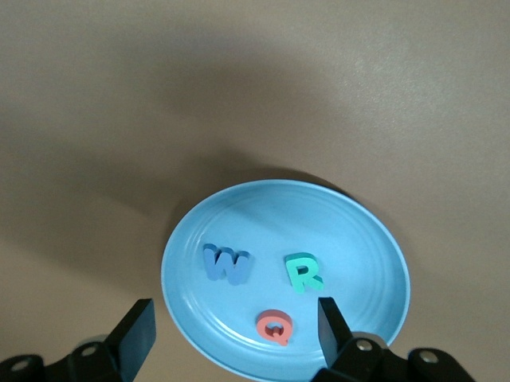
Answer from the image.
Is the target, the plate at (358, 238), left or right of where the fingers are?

Right.

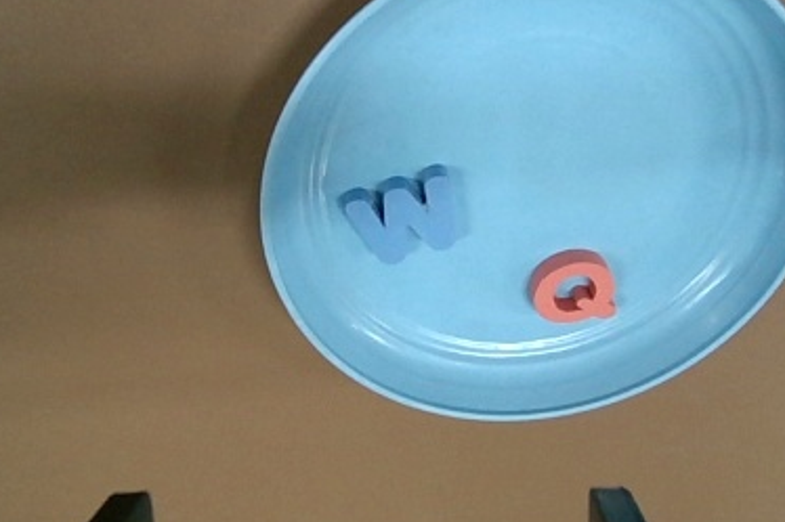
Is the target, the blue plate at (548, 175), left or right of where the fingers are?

Right.

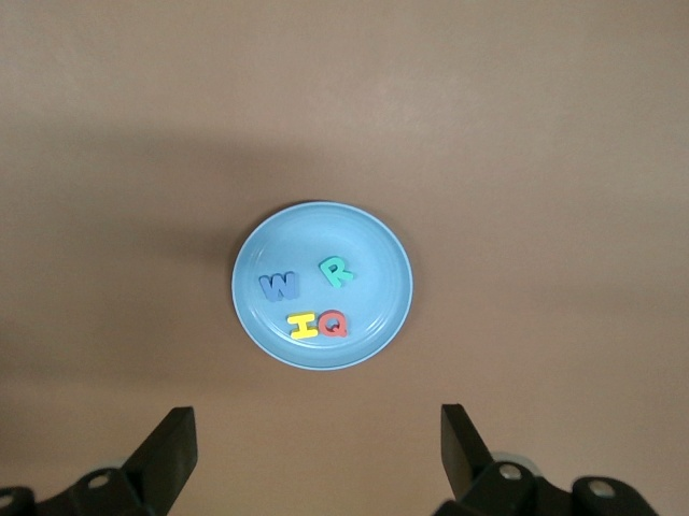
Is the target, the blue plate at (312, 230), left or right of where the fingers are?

Left.

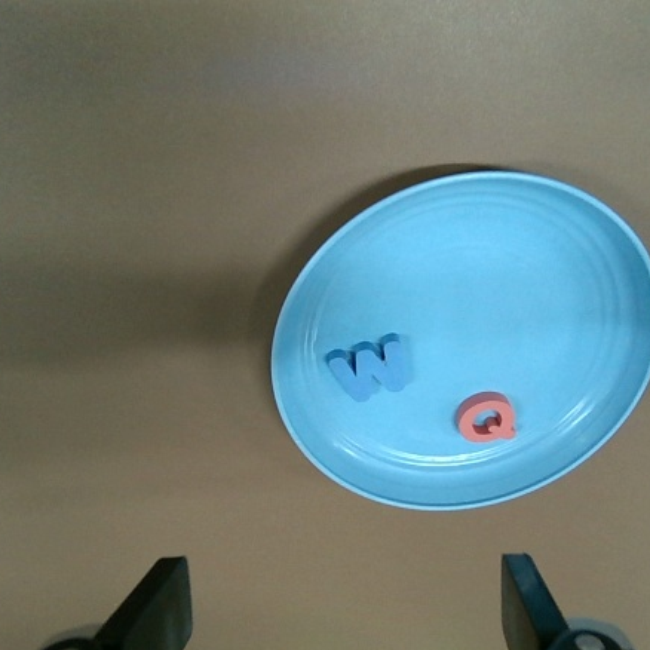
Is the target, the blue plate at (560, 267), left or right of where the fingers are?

Right.

